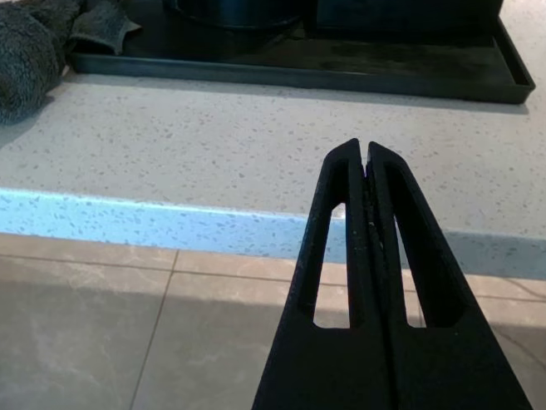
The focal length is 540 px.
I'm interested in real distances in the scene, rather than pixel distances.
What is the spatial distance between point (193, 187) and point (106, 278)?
1.12 meters

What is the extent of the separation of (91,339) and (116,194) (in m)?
1.04

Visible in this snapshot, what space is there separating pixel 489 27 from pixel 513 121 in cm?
12.1

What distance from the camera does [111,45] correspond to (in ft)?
1.33

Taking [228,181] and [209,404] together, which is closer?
[228,181]

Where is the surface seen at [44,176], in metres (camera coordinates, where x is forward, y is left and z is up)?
(0.329, 0.134, 0.017)

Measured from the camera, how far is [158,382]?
119.8 cm

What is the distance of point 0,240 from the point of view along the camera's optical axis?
1437 millimetres

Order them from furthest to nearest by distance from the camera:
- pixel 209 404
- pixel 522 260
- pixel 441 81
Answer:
pixel 209 404, pixel 441 81, pixel 522 260

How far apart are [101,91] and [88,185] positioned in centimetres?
10.0

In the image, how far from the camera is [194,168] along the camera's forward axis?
13.41 inches

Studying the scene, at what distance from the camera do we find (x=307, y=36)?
0.47 meters

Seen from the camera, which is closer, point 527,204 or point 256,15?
point 527,204

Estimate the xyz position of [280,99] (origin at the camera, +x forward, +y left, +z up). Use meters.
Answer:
(0.404, -0.005, 0.079)

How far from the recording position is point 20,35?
34.6 cm

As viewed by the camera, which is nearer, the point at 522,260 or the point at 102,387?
the point at 522,260

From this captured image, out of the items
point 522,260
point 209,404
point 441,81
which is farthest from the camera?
point 209,404

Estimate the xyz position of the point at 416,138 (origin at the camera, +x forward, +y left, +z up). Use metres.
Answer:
(0.380, -0.102, 0.048)

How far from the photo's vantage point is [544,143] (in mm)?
378

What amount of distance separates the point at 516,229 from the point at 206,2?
1.000ft

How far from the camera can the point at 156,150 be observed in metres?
0.35

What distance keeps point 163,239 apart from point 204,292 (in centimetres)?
103.2

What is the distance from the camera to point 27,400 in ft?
3.87
